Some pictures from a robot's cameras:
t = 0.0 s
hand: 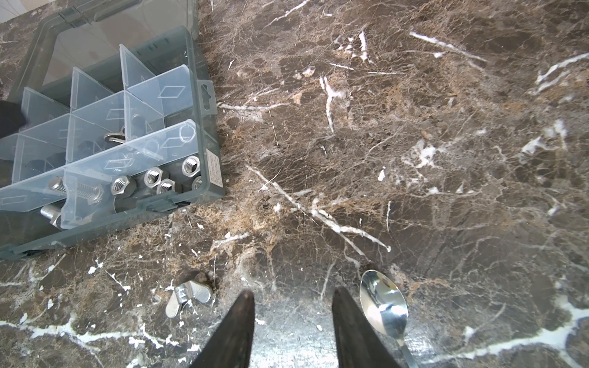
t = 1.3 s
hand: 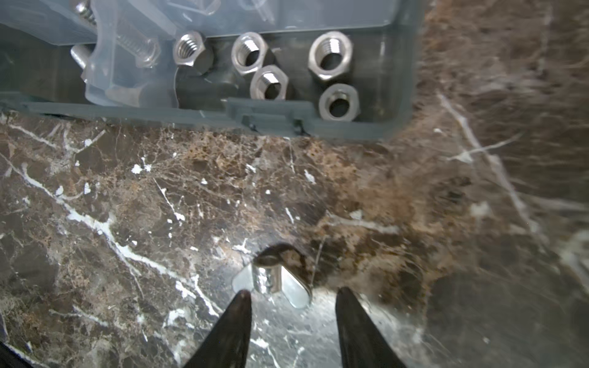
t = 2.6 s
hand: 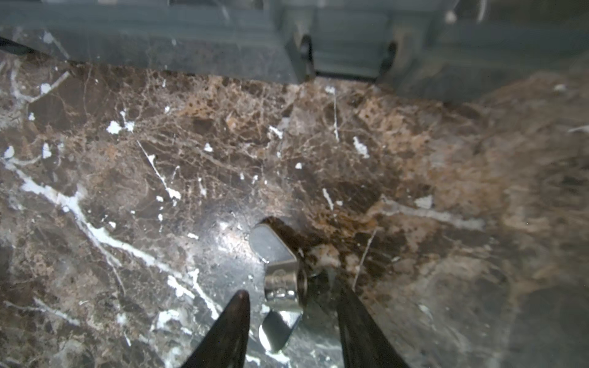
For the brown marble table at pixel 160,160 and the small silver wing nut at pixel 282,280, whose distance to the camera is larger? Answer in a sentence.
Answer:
Between the brown marble table at pixel 160,160 and the small silver wing nut at pixel 282,280, the object deeper in the scene is the brown marble table.
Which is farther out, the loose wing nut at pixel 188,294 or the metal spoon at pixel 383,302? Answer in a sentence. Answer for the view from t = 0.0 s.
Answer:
Of the pair the loose wing nut at pixel 188,294 and the metal spoon at pixel 383,302, the one farther out is the loose wing nut.
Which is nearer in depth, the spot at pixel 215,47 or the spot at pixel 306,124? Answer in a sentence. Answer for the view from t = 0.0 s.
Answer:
Of the spot at pixel 306,124 and the spot at pixel 215,47, the one nearer the lens is the spot at pixel 306,124.
